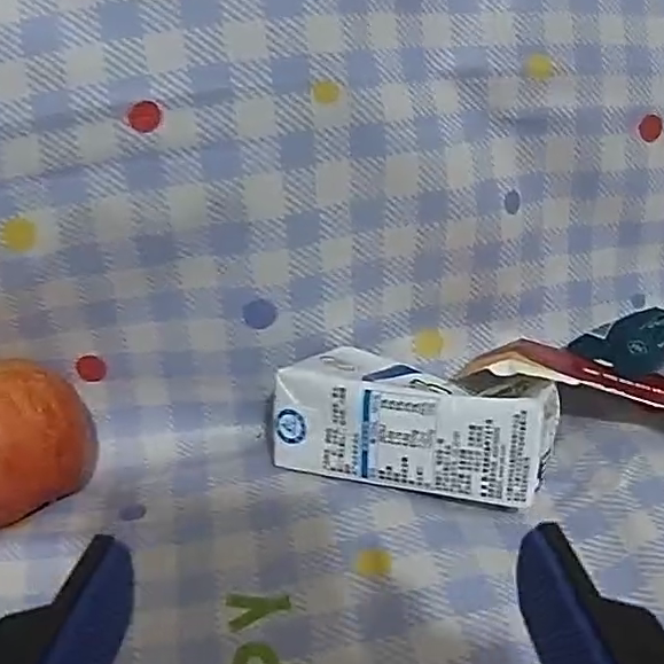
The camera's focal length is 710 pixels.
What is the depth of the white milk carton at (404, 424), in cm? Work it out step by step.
True span: about 10.7 cm
Edges: (274, 399), (545, 452)
Span in the image = sqrt((545 - 274)^2 + (452 - 399)^2) = 276 px
Depth = focal length * true span / span in the image = 710 * 10.7 / 276 = 27.5 cm
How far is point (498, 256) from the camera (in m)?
0.336
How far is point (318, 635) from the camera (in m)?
0.220
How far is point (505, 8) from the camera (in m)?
0.281
